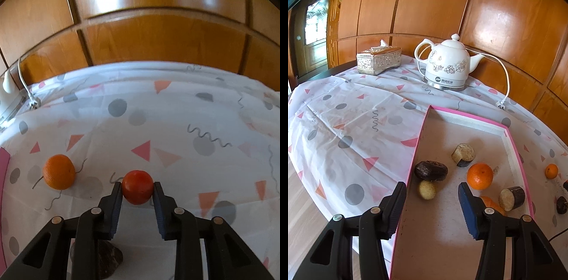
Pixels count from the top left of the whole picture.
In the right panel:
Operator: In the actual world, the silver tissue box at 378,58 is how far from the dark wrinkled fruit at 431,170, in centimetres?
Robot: Best guess: 46.9cm.
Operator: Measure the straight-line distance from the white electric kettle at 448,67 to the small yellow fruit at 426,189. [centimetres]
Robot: Roughly 35.5cm in a straight line.
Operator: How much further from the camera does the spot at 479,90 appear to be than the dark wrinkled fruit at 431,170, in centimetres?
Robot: 31.0cm, approximately.
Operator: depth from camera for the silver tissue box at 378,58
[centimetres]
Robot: It's roughly 40.6cm from the lens.
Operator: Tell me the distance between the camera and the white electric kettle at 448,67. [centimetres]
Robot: It's about 35.6cm away.
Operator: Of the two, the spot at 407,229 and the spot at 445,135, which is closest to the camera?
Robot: It looks like the spot at 407,229 is nearer.
